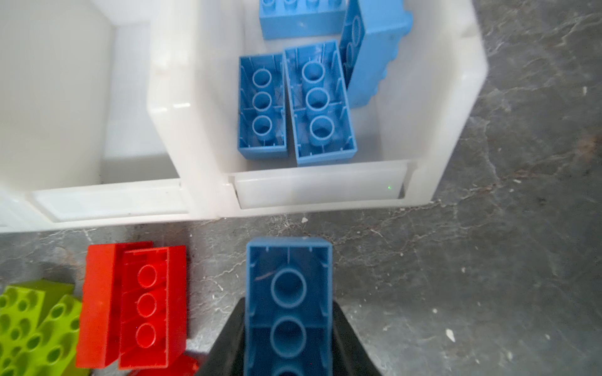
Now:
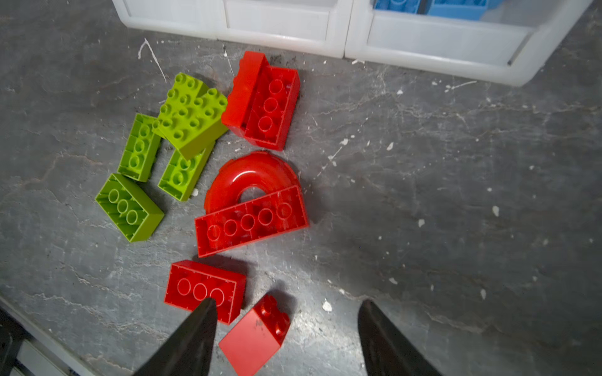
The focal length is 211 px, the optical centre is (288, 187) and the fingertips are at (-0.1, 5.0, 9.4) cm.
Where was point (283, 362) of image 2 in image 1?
out of view
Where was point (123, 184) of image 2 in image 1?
out of view
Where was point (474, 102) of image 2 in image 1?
[383, 211]
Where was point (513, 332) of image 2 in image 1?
out of view
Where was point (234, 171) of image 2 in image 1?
out of view
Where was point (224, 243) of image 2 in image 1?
out of view
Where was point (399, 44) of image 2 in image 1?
[277, 200]
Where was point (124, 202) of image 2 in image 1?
out of view
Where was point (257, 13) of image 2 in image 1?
[87, 200]
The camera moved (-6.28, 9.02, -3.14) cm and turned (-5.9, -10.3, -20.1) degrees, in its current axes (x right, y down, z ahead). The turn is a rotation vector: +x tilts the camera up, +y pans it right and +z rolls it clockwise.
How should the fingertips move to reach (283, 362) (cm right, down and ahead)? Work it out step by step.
Match in image 1: out of view, so can't triangulate
Depth by eye ≈ 17.4 cm
Right of the camera ≈ -0.4 cm
Down from the camera ≈ 13.5 cm
From the fingertips = (right, down, depth) - fingertips = (-0.4, 13.5, 17.4) - (-0.1, 5.0, 9.4) = (-0.3, 8.5, 8.0) cm
Would the fingertips close on that exact spot? no
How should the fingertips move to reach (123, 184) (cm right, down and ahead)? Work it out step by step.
Match in image 1: out of view, so can't triangulate
Depth by eye ≈ 20.8 cm
Right of the camera = (x - centre x) × depth / focal length = (123 - 288) × 20.8 / 211 = -16.3 cm
Down from the camera = (y - centre y) × depth / focal length = (184 - 187) × 20.8 / 211 = -0.3 cm
From the fingertips = (right, down, depth) - fingertips = (-16.3, -0.3, 20.8) - (-0.1, 5.0, 9.4) = (-16.2, -5.3, 11.4) cm
Would the fingertips close on that exact spot? no
